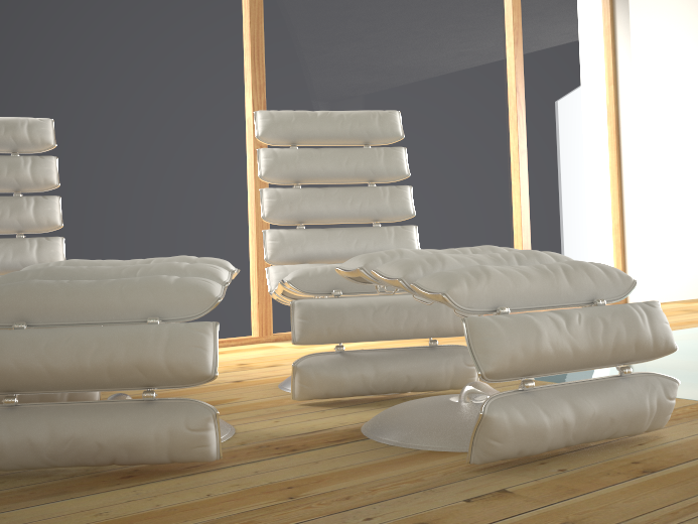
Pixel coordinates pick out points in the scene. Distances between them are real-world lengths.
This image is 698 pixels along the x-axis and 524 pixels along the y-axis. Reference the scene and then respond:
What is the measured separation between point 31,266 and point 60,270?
201 millimetres

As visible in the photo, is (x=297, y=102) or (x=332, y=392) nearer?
(x=332, y=392)

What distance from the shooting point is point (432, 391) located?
8.98 ft

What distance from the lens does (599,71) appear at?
5.96 meters

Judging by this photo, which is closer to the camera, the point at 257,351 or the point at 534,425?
the point at 534,425

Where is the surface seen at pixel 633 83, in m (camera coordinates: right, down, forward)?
(1.91, -1.20, 5.93)

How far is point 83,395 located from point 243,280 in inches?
67.8

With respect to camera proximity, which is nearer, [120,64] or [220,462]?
[220,462]

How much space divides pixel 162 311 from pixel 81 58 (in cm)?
225

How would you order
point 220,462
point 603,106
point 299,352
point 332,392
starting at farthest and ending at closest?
point 603,106 > point 299,352 > point 332,392 > point 220,462

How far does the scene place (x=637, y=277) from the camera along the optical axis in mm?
5980

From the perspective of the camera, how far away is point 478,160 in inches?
207

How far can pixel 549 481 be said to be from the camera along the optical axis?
66.1 inches

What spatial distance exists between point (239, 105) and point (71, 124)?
837 mm

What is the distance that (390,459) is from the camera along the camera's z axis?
1895 mm

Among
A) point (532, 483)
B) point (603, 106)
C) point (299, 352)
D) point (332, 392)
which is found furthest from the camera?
point (603, 106)

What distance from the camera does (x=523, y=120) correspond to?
5464mm

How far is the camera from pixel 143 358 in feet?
5.92

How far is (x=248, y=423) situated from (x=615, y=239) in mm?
4277

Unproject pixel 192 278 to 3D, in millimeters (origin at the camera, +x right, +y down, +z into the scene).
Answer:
(-345, 36, 1984)

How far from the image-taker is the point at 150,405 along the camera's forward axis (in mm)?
1849

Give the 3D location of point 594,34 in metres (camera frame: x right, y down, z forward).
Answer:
(1.66, -1.53, 5.93)

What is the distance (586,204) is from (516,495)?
4.51m
